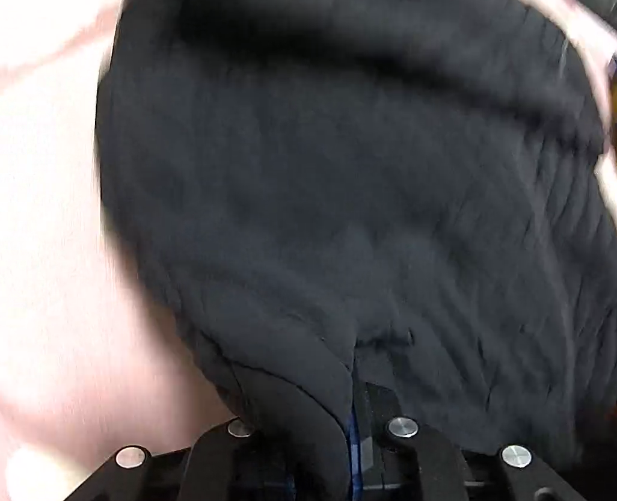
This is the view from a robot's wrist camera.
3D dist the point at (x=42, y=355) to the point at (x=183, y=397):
8.2 cm
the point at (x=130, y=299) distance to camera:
17.9 cm
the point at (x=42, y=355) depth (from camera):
15.4 cm
